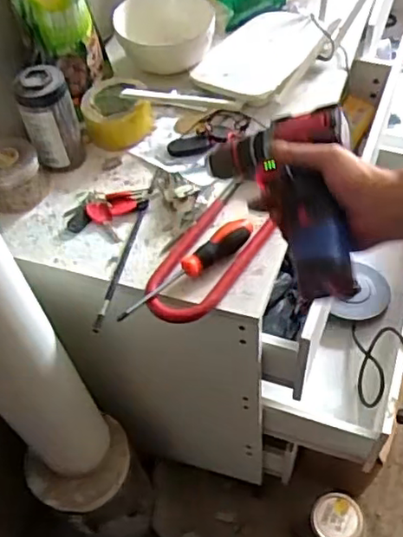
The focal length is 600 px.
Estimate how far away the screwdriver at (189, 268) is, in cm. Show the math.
Edge pixels: (122, 322), (241, 218)
Actual span across the line of sight ≈ 18.7 cm
Apparent span = √((241 - 122)² + (322 - 218)²) = 158 px
Depth = focal length · actual span / apparent span = 600 · 18.7 / 158 = 71.0 cm
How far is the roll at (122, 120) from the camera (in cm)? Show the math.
Edge pixels: (113, 78), (113, 153)
Actual span across the line of sight ≈ 10.7 cm
Apparent span = 153 - 78 = 75 px
Depth = focal length · actual span / apparent span = 600 · 10.7 / 75 = 85.6 cm
